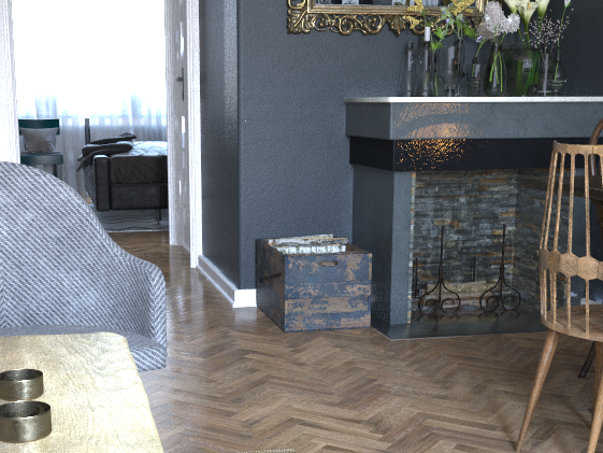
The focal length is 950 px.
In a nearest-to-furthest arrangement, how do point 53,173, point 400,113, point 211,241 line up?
point 400,113, point 211,241, point 53,173

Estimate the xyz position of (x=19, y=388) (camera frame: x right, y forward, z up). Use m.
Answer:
(-0.39, 1.28, -0.22)

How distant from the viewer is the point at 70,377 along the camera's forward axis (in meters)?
1.41

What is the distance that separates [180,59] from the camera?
6.30 m

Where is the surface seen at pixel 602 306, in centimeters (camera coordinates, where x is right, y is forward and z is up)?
(86, 278, -23)

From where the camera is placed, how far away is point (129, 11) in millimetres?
9724

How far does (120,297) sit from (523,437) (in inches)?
46.4

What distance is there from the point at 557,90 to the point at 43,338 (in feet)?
10.9

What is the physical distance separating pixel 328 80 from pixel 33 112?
583 centimetres

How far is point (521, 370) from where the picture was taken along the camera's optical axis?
11.4ft

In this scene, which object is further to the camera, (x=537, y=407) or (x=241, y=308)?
(x=241, y=308)

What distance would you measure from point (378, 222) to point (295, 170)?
0.52 metres

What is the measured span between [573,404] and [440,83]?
1.94 m

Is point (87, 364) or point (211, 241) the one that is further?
point (211, 241)

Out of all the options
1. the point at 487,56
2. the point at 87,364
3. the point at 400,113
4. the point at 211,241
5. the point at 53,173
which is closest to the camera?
the point at 87,364

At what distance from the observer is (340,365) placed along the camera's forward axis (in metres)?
3.51

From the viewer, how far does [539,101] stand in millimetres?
4143

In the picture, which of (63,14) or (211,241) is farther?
(63,14)

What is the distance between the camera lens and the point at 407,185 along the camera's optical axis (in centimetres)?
410

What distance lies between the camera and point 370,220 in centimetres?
439

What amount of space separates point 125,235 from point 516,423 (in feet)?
15.0

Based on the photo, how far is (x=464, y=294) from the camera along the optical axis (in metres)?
4.46

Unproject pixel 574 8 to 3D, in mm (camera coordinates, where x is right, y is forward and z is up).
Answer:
(1232, 4494, 980)
